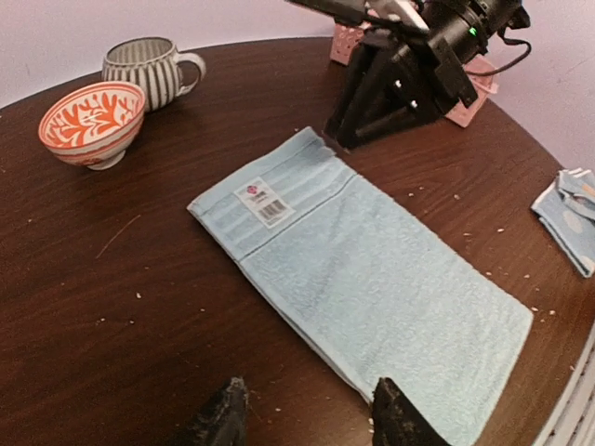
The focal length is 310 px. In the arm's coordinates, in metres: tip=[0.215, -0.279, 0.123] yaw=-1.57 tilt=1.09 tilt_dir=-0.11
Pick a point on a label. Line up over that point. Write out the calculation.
Label: pixel (257, 195)
Going straight down, the gripper lands at: (274, 416)
Offset right in the picture ≈ -0.026 m
Offset up in the picture ≈ 0.176 m
Picture right, in the arm's axes = (cos(yaw), sin(yaw)) = (cos(-1.57), sin(-1.57)) = (0.001, -1.000)
Picture up, in the arm's axes = (-sin(yaw), cos(yaw)) = (1.000, 0.001)
Move = offset right · picture right + offset up · picture up = -0.026 · (0.001, -1.000) + 0.176 · (1.000, 0.001) = (0.176, 0.026) m
New position = tip + move = (0.215, -0.279) + (0.176, 0.026) = (0.391, -0.253) m
Length of the move = √(0.176² + 0.026²) = 0.178 m
Already lined up (within 0.02 m)? 0.178 ≥ 0.02, so no
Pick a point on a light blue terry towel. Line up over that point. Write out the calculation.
Light blue terry towel: pixel (373, 290)
Going straight down, the gripper lands at: (274, 416)
Offset right in the picture ≈ 0.076 m
Offset up in the picture ≈ 0.101 m
Picture right, in the arm's axes = (cos(yaw), sin(yaw)) = (cos(-1.57), sin(-1.57)) = (0.001, -1.000)
Picture up, in the arm's axes = (-sin(yaw), cos(yaw)) = (1.000, 0.001)
Move = offset right · picture right + offset up · picture up = 0.076 · (0.001, -1.000) + 0.101 · (1.000, 0.001) = (0.101, -0.076) m
New position = tip + move = (0.215, -0.279) + (0.101, -0.076) = (0.316, -0.355) m
Length of the move = √(0.101² + (-0.076)²) = 0.126 m
Already lined up (within 0.02 m)? 0.126 ≥ 0.02, so no
